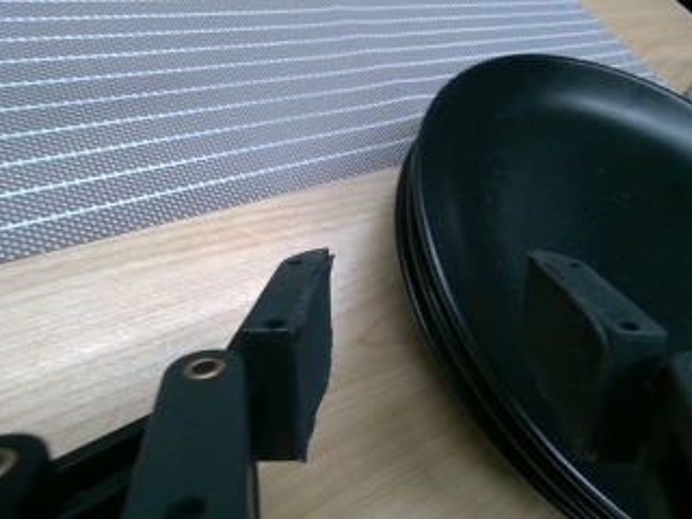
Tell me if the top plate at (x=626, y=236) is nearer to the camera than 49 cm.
Yes
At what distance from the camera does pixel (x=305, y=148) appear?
Somewhere near 20.1 cm.
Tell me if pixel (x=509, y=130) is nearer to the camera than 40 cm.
Yes
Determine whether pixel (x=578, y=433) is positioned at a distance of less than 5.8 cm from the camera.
No
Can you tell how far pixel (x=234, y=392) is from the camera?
Estimated at 6.2 cm.
